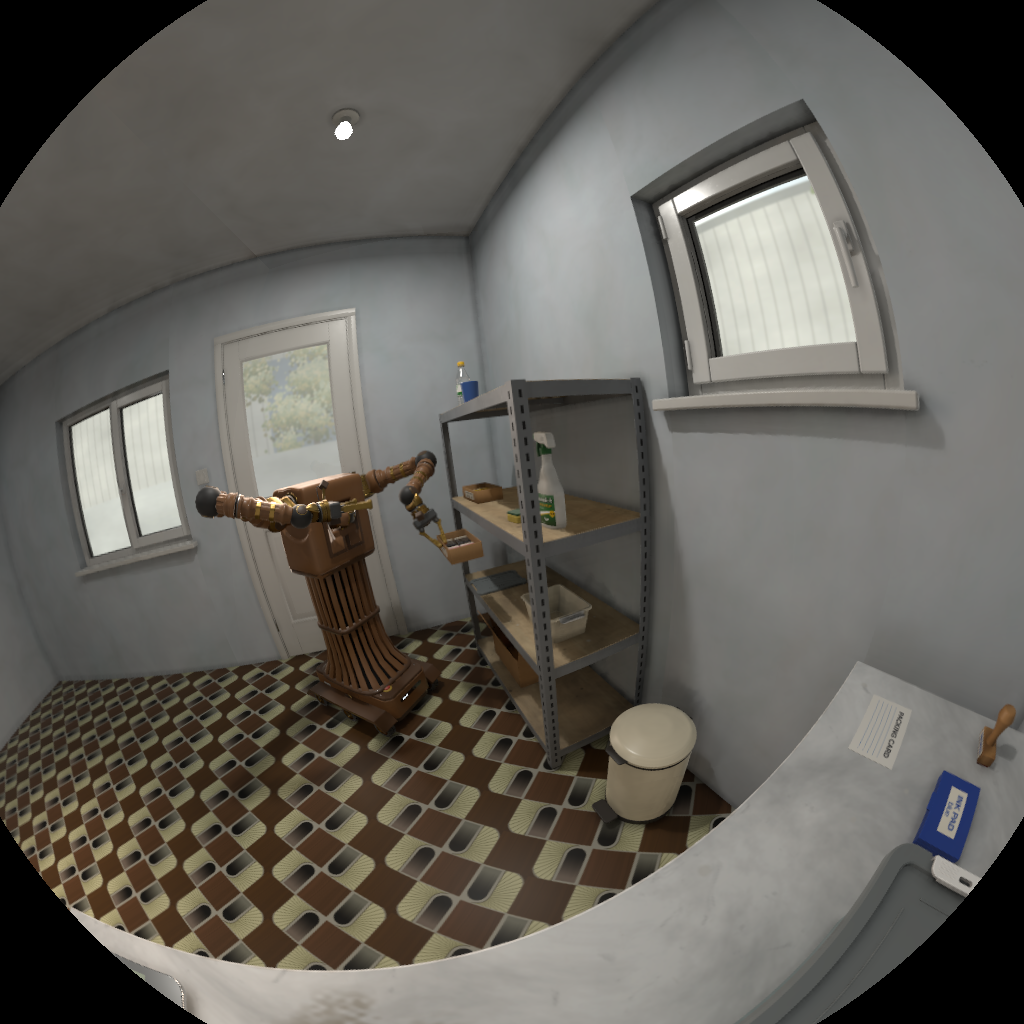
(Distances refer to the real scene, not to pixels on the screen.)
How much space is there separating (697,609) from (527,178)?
6.003 feet

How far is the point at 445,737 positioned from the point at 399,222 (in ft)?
8.829

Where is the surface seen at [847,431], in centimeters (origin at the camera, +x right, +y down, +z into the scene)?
(60.3, -14.5, 43.4)

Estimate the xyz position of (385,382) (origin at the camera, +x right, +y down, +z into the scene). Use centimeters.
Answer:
(-72.8, -74.6, 189.0)

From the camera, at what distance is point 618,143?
2.099 ft

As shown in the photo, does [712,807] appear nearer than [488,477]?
Yes

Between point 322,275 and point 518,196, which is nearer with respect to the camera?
point 518,196

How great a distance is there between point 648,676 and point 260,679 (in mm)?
2135

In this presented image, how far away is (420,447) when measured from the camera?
80.21 inches

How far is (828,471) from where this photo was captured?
0.489 m

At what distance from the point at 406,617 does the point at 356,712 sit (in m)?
0.905

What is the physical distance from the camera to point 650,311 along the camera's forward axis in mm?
819

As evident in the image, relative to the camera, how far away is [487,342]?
1.953 m

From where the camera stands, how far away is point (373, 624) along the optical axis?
1.456m

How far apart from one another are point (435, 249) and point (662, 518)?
209.6 centimetres

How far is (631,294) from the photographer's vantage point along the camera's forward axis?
861 mm

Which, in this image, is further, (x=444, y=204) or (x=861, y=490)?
(x=444, y=204)

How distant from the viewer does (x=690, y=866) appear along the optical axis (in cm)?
18.8

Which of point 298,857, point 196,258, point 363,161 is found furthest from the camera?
point 196,258

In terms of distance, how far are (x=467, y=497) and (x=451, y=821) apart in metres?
1.315

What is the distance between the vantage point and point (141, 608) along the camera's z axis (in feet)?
4.662

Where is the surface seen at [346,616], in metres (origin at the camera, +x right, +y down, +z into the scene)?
(-0.677, 0.427, 1.320)

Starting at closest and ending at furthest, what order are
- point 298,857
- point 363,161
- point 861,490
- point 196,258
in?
point 861,490 < point 298,857 < point 363,161 < point 196,258
